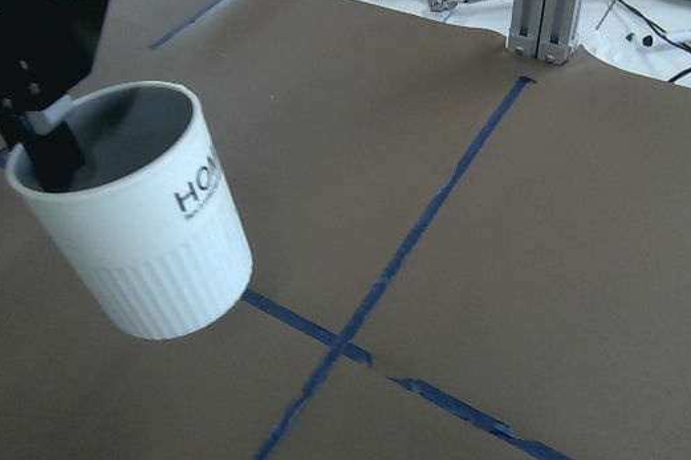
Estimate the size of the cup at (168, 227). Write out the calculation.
Real span: about 12.9 cm
Edge pixels: (74, 102), (228, 308)
Span in the image = sqrt((228 - 74)^2 + (308 - 102)^2) = 257 px
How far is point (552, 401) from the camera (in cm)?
38.9
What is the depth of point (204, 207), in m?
0.29
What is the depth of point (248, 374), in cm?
41.2
